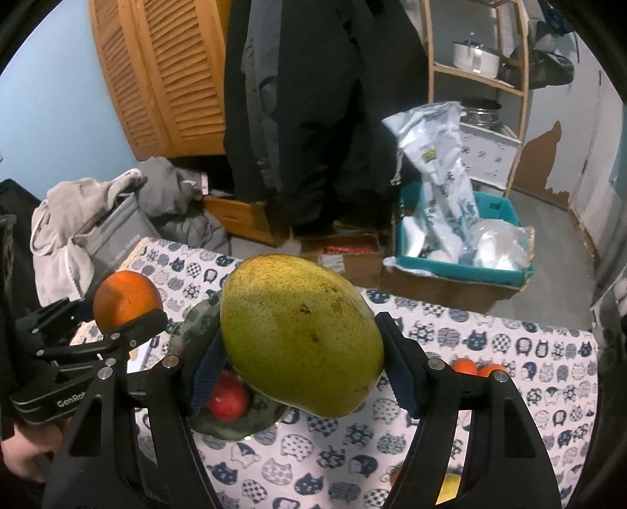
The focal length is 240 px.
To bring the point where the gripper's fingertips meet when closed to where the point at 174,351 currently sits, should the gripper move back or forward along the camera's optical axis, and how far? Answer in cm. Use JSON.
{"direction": "forward", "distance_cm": 21.5}

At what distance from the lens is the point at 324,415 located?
8.4cm

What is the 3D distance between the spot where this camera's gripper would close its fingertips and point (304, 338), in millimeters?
50

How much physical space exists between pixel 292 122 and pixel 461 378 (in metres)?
0.49

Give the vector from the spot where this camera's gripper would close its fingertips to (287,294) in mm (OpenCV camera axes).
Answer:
(-7, -22, -42)

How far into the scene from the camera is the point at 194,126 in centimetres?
68.8

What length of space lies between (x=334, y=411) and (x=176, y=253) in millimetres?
543

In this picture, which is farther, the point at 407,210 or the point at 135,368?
the point at 407,210

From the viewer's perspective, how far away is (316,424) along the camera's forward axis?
0.26 m

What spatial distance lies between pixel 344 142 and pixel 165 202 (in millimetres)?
641

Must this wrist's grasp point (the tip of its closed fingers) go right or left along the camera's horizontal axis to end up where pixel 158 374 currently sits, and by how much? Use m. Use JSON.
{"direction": "left", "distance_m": 0.051}

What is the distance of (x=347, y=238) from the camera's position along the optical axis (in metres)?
0.81

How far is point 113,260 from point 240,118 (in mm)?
508

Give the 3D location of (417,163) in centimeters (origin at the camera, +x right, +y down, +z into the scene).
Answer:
(22.1, -17.4, 40.6)

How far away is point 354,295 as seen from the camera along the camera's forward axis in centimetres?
9.8

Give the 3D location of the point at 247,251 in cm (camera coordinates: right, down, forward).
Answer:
(-23.9, -0.7, 103.1)

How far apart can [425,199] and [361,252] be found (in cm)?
34.8

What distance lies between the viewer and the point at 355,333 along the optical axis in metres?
0.09

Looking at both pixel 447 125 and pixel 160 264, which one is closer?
pixel 447 125

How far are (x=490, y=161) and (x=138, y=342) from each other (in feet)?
2.64

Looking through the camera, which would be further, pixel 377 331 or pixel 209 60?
pixel 209 60

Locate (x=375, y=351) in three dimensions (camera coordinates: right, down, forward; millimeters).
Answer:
(29, 39, 88)

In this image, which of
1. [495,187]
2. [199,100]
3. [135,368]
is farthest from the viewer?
[199,100]

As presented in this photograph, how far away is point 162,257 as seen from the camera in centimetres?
52.3

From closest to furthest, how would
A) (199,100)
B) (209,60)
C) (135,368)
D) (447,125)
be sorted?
(135,368) → (447,125) → (209,60) → (199,100)

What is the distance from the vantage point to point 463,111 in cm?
52.5

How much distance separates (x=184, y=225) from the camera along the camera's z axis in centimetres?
88.2
